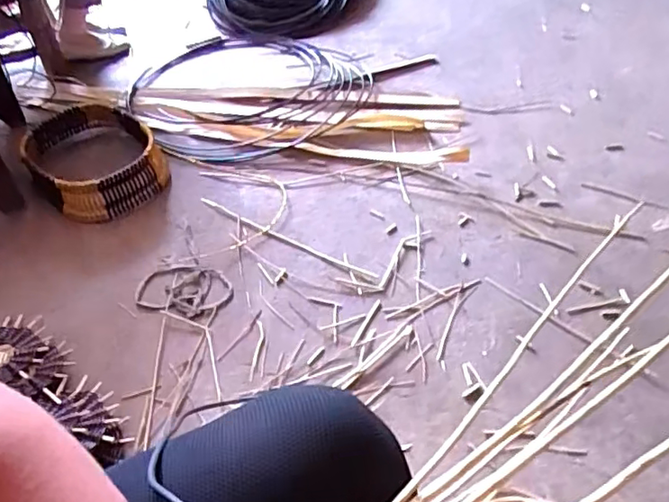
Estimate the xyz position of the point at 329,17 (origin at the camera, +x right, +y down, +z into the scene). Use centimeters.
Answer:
(-2.6, -84.4, 217.7)

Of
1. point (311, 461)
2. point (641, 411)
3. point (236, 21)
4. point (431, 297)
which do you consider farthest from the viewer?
point (236, 21)

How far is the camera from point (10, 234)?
136.0cm

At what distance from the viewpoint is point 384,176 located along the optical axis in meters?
1.399

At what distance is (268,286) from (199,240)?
0.712 feet

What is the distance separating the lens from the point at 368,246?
4.095 ft

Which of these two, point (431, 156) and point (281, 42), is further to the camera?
point (281, 42)

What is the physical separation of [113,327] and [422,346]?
58.6 cm

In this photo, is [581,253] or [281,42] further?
[281,42]

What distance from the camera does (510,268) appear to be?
1.189m

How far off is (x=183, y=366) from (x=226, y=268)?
0.239 m

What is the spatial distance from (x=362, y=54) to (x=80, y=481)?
5.749 ft

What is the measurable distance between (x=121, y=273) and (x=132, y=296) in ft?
0.307

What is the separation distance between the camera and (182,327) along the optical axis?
42.90 inches

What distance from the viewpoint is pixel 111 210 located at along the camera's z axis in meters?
1.315

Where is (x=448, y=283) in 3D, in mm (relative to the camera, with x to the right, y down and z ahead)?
(213, 63, 1153)

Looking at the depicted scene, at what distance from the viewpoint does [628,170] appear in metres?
1.407

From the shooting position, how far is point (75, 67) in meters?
1.907

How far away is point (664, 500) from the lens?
2.865 ft

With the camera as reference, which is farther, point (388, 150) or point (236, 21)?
point (236, 21)

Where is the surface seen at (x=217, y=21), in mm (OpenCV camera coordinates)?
(-440, -855, 2190)

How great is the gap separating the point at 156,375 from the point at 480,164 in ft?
2.881

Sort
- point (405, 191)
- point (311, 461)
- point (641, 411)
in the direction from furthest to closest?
point (405, 191), point (641, 411), point (311, 461)
